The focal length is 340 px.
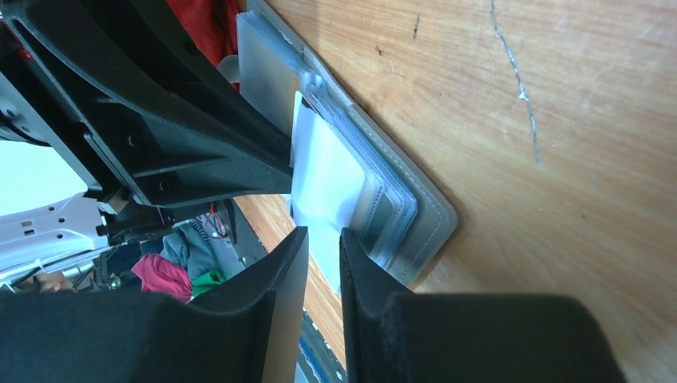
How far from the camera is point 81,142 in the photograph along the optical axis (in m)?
0.159

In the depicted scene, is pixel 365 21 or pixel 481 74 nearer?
pixel 481 74

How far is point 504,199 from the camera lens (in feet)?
0.297

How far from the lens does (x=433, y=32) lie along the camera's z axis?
0.306 feet

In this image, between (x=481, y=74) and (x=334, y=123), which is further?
(x=334, y=123)

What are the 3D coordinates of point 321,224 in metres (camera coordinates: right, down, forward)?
(-0.007, 0.017, 0.169)

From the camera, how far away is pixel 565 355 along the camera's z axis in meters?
0.030

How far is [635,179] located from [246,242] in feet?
1.328

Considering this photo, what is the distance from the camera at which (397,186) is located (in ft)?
0.377

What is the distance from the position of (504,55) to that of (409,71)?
32 mm

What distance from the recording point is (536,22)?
7.0 cm

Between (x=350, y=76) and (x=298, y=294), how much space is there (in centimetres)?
8.4

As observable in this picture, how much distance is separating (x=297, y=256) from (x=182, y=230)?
2.823 ft

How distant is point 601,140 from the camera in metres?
0.067

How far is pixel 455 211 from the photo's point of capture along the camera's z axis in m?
0.106

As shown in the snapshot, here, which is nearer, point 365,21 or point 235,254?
point 365,21

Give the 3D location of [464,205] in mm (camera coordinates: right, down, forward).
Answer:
(39, 5, 103)

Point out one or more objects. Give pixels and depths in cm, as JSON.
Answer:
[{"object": "pale card", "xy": [327, 179], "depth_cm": 14.8}]
